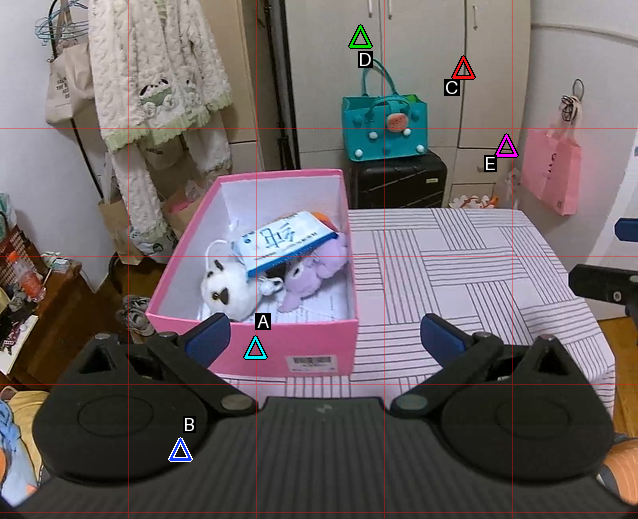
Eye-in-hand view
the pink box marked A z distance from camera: 26.6 centimetres
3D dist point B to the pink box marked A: 23.6 centimetres
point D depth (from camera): 87.8 centimetres
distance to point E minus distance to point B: 112.2 centimetres
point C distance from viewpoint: 93.8 centimetres
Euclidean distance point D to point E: 84.4 centimetres
